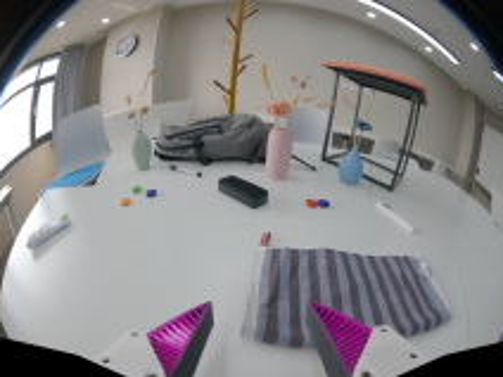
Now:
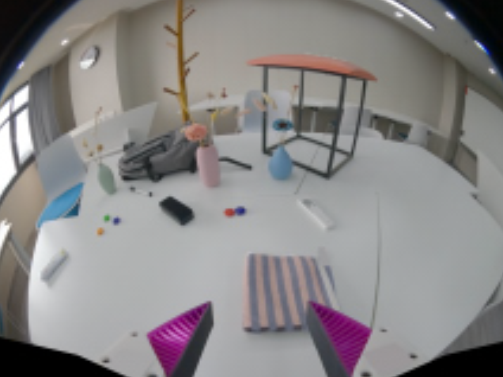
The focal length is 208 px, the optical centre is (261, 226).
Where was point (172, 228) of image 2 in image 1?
[237, 210]
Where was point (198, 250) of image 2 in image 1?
[283, 236]
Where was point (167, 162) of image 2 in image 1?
[222, 145]
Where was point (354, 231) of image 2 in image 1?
[431, 237]
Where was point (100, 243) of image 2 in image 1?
[125, 214]
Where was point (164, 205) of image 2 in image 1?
[229, 182]
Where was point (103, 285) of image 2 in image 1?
[122, 268]
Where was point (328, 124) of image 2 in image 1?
hidden
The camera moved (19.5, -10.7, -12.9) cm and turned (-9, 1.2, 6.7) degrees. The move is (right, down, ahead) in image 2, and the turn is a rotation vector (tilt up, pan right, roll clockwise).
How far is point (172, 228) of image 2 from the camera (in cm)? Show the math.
In image 1: (237, 210)
Lens distortion: too large to triangulate
Estimated depth ≈ 57.4 cm
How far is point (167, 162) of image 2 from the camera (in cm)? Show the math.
In image 1: (222, 145)
Lens distortion: too large to triangulate
Estimated depth ≈ 75.4 cm
